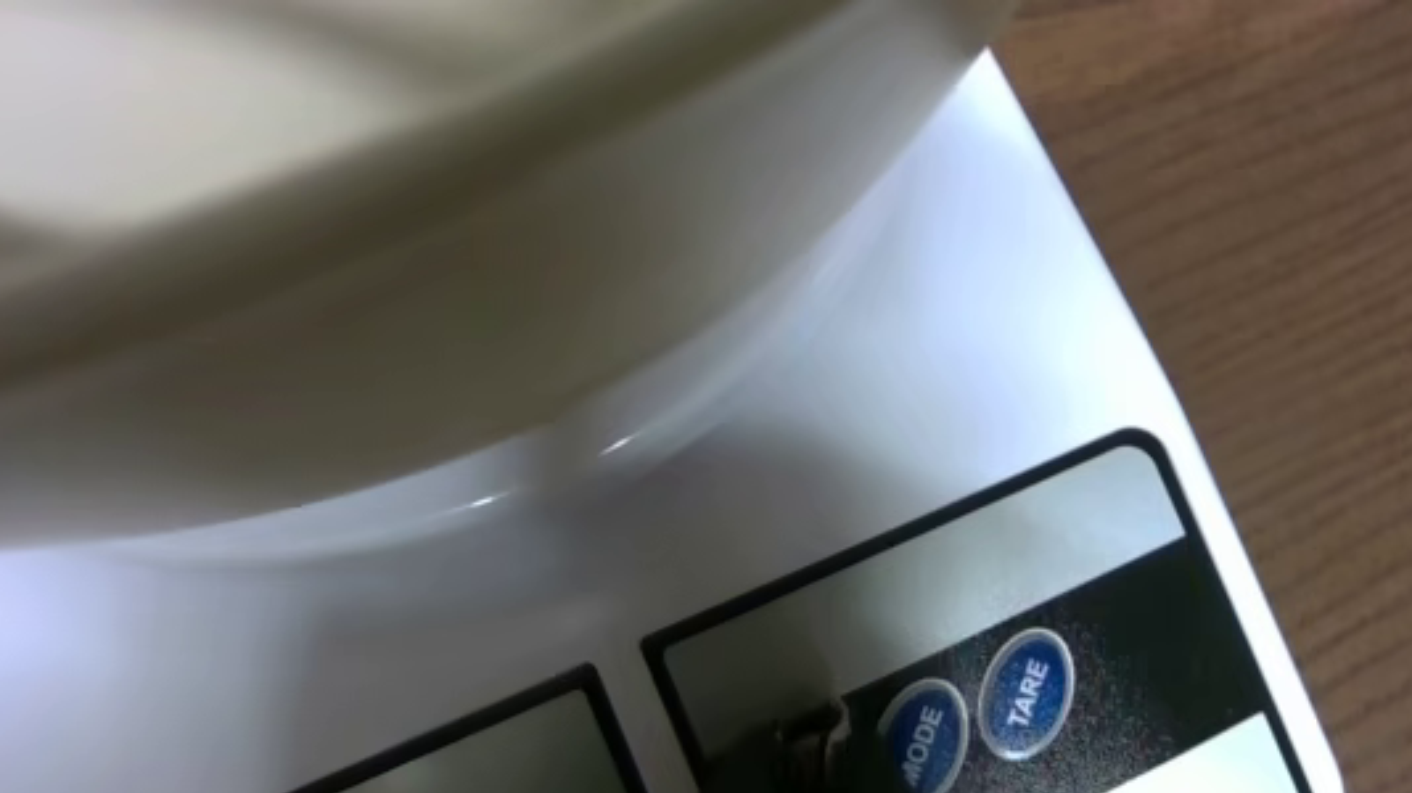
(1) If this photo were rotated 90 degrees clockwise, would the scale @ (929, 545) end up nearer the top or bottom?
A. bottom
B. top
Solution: A. bottom
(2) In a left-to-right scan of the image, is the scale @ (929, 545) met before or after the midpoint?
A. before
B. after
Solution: B. after
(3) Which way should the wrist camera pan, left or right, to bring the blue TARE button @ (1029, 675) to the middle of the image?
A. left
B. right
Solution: B. right
